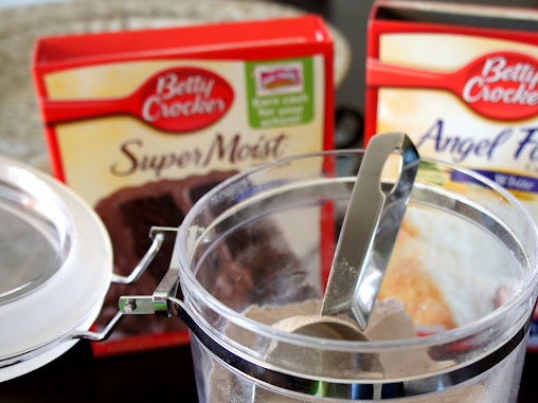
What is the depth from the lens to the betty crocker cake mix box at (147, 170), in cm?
51.6
